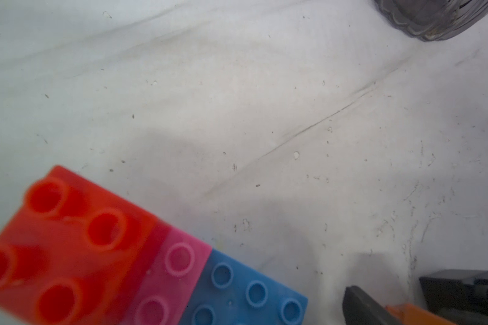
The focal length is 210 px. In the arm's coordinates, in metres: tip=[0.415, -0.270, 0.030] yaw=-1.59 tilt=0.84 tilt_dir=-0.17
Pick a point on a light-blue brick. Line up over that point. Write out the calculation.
Light-blue brick: pixel (248, 306)
Spot straight below the gripper: (244, 298)
Offset right in the image ≈ -0.001 m
Offset up in the image ≈ -0.001 m
Image right, in the arm's axes = (cos(yaw), sin(yaw)) = (cos(-1.59), sin(-1.59)) = (-0.019, -1.000)
Image up, in the arm's axes = (-sin(yaw), cos(yaw)) = (1.000, -0.019)
Move = offset right * image right + offset up * image up = -0.001 * (-0.019, -1.000) + (-0.001) * (1.000, -0.019) = (-0.001, 0.001) m
New position = tip + move = (0.415, -0.270) + (-0.001, 0.001) = (0.414, -0.269) m
Length of the move = sqrt((-0.001)^2 + 0.001^2) = 0.001 m
Lined up to begin with (within 0.02 m)? 0.001 < 0.02, so yes
